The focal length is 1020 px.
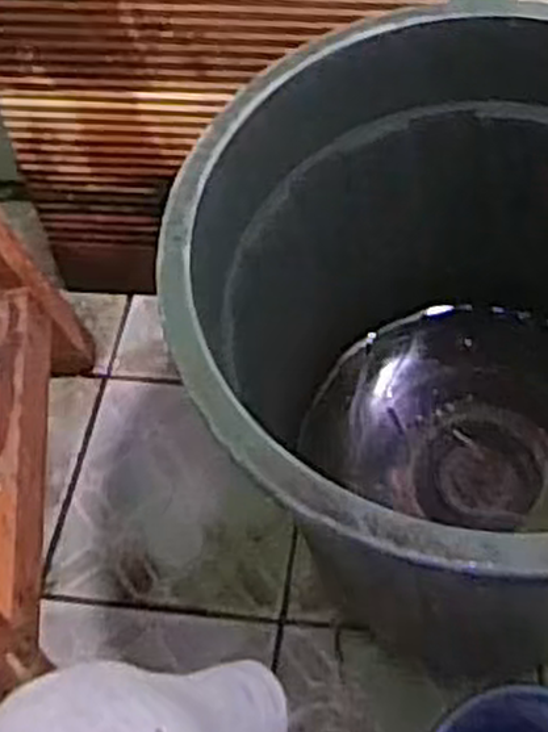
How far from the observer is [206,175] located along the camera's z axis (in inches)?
24.04

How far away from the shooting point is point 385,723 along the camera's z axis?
0.86 m

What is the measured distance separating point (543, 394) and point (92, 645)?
1.379 feet

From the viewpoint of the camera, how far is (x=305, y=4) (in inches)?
29.10

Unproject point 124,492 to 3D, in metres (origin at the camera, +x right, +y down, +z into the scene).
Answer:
(-0.129, 0.106, 0.958)

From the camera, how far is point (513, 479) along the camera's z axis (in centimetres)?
88.1

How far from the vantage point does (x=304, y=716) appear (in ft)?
2.83

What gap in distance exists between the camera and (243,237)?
2.255 feet

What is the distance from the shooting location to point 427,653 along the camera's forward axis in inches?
33.66

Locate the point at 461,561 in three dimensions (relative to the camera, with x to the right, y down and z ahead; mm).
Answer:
(87, 88, 484)

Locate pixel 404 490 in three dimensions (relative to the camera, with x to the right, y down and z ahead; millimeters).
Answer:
(115, 106, 915)

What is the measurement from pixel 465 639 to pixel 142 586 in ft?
0.88

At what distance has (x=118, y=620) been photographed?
89.9cm

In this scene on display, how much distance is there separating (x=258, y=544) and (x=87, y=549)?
0.476 ft

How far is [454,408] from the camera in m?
0.90
